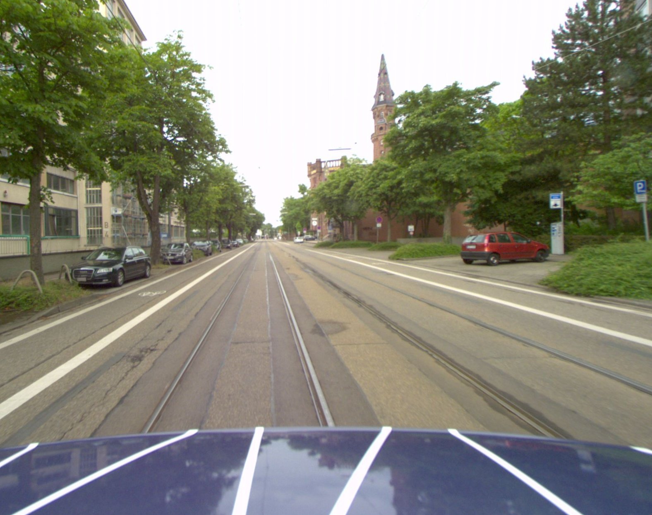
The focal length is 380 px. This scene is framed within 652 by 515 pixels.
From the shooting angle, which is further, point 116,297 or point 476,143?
point 476,143

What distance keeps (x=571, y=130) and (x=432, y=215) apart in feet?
81.4

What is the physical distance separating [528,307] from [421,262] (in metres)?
11.8

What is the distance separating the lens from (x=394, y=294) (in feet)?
34.7

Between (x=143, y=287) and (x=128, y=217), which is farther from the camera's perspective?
(x=128, y=217)

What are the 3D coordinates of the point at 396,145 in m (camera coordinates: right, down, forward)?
(4.32, -7.37, 25.62)

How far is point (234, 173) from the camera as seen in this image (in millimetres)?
46226

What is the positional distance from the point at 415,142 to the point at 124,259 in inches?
682

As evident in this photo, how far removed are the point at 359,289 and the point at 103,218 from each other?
33.3 meters

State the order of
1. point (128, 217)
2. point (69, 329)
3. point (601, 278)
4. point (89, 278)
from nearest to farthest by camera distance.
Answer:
point (69, 329), point (601, 278), point (89, 278), point (128, 217)

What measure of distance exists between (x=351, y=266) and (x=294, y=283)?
274 inches

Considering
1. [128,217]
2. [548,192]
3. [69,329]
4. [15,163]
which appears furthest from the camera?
[128,217]

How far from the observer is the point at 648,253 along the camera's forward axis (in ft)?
36.7

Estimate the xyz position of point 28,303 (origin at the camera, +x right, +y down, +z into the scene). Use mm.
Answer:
(-6970, 1100, 7795)

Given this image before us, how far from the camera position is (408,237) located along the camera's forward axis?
52.1 meters

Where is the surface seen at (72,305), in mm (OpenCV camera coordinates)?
(-6628, 1263, 8873)

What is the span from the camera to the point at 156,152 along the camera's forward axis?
1952 centimetres

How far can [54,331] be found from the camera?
22.1ft

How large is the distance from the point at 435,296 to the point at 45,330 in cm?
903

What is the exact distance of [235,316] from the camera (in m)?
7.78

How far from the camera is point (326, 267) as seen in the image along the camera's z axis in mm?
18473

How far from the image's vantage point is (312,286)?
12020mm

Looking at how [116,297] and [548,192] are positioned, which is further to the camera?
[548,192]
